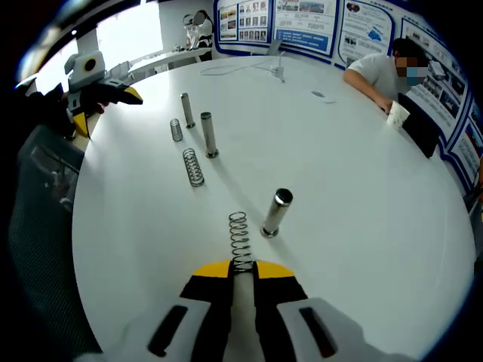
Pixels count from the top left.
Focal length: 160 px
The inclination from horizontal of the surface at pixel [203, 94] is 0 deg.
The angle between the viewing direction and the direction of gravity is 38 deg.
